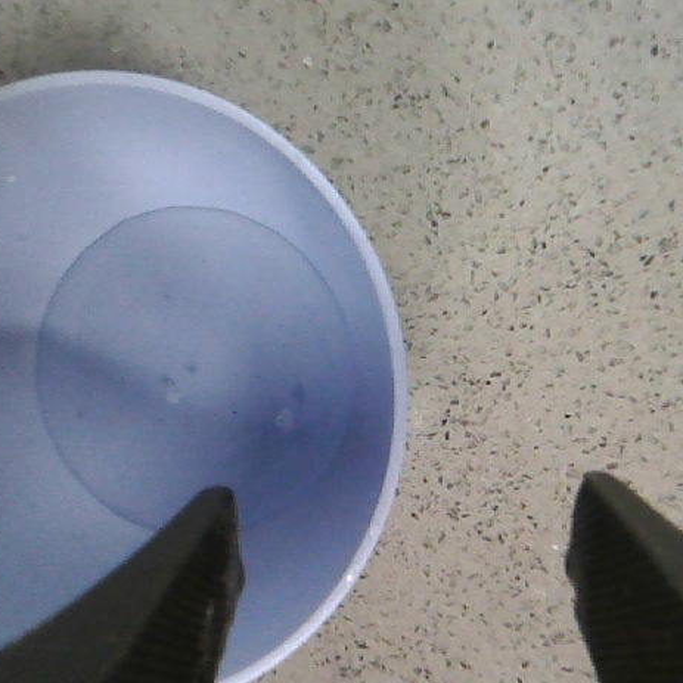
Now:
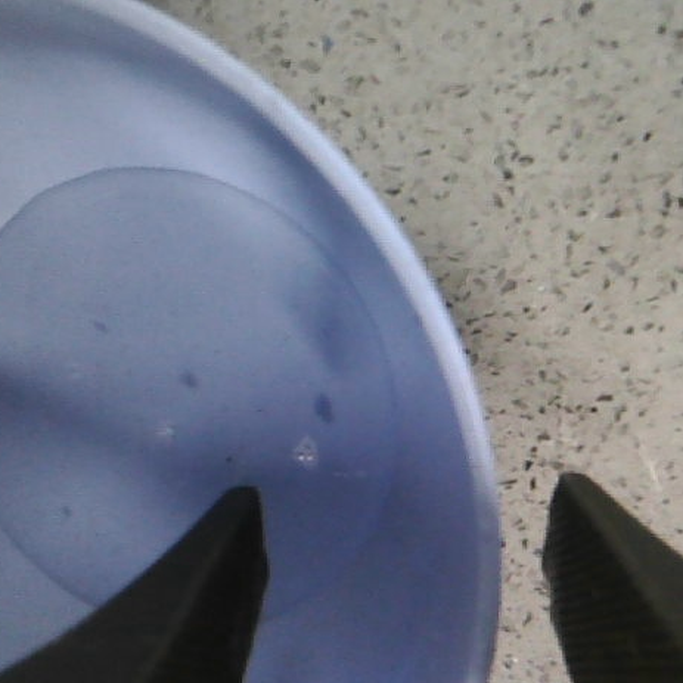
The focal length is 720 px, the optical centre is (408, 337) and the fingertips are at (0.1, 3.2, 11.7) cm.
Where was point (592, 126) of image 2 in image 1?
[487, 195]
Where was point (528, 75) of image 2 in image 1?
[448, 162]
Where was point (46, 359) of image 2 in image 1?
[112, 334]
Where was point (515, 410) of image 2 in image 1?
[436, 383]
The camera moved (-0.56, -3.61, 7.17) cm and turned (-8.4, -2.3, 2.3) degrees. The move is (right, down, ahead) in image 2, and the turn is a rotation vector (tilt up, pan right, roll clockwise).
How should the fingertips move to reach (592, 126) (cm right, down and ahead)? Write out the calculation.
Match in image 1: (487, 195)
Lens distortion: small
Without the rotation = (487, 195) rotated by (8.4, 2.3, -2.3) degrees = (512, 76)
Shift in x = 512 - 592 = -80 px
Pixels from centre = 512 - 408 = 104 px
Depth = (focal length × move right - pixels from centre × move ahead) / shift = (720 × (-0.56) - 104 × 7.17) / (-80) = (-403.2 - 745.68) / (-80) = -1148.88 / (-80) = 14.4 cm
Right of the camera = (x - centre x) × depth / focal length = (592 - 408) × 14.4 / 720 = 3.7 cm
Down from the camera = (y - centre y) × depth / focal length = (126 - 337) × 14.4 / 720 = -4.2 cm
Offset = (right, down, depth) - fingertips = (3.7, -4.2, 14.4) - (0.1, 3.2, 11.7) = (3.6, -7.4, 2.7) cm
Would closing now pinch that exact spot? no
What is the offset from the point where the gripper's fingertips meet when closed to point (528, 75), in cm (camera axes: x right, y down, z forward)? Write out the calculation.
Match in image 1: (448, 162)
Lens distortion: small
Without the rotation = (448, 162) rotated by (8.4, 2.3, -2.3) degrees = (470, 42)
Shift in x = 470 - 528 = -58 px
Pixels from centre = 470 - 408 = 62 px
Depth = (focal length × move right - pixels from centre × move ahead) / shift = (720 × (-0.56) - 62 × 7.17) / (-58) = (-403.2 - 444.54) / (-58) = -847.74 / (-58) = 14.6 cm
Right of the camera = (x - centre x) × depth / focal length = (528 - 408) × 14.6 / 720 = 2.4 cm
Down from the camera = (y - centre y) × depth / focal length = (75 - 337) × 14.6 / 720 = -5.3 cm
Offset = (right, down, depth) - fingertips = (2.4, -5.3, 14.6) - (0.1, 3.2, 11.7) = (2.3, -8.5, 2.9) cm
Would closing now pinch that exact spot? no
